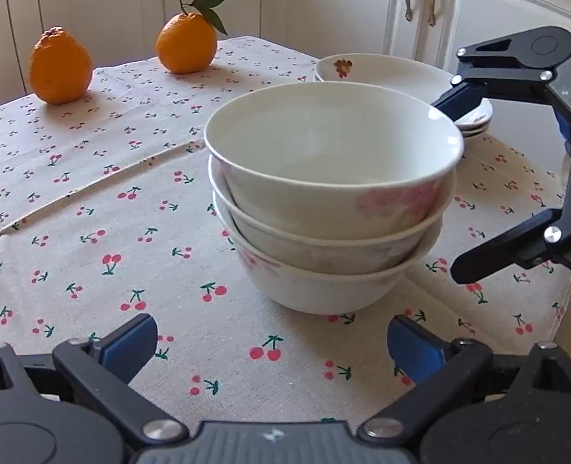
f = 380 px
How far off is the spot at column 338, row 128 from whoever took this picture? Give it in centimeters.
Roughly 19.9 centimeters from the viewpoint.
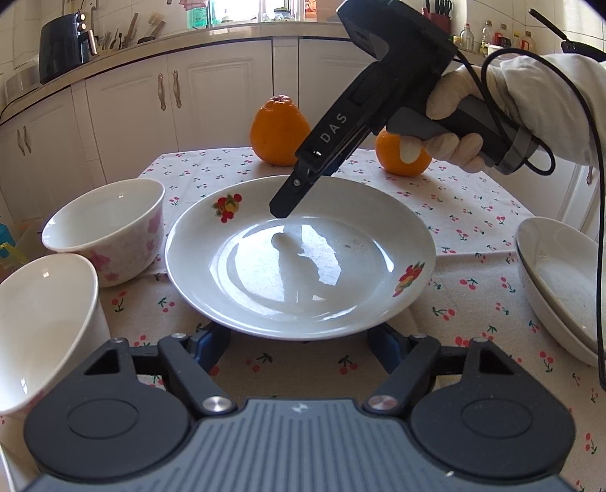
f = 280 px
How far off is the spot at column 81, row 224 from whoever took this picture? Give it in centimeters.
Roughly 19.1 centimeters from the viewpoint.
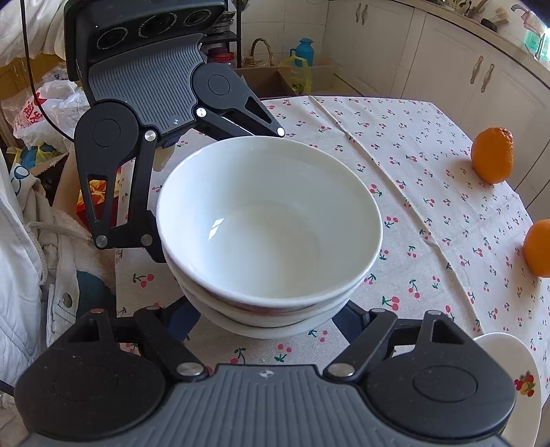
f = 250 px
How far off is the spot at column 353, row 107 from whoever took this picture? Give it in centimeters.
Roughly 35.9 centimeters from the viewpoint.
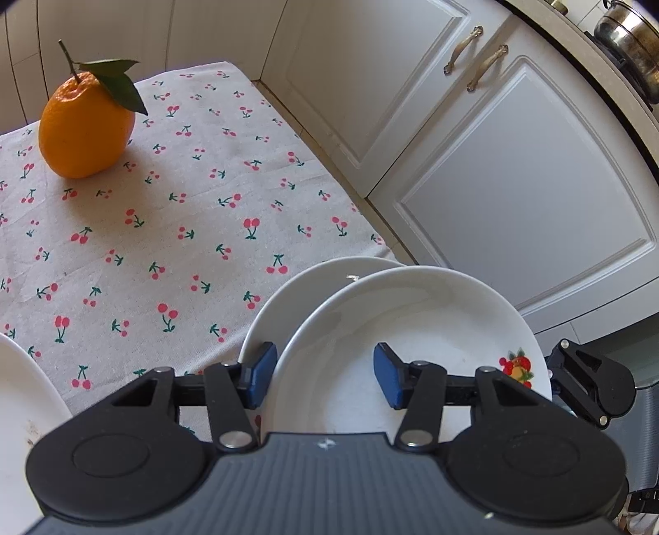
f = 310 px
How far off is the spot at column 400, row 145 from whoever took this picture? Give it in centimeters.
Roughly 71.8 centimeters from the viewpoint.
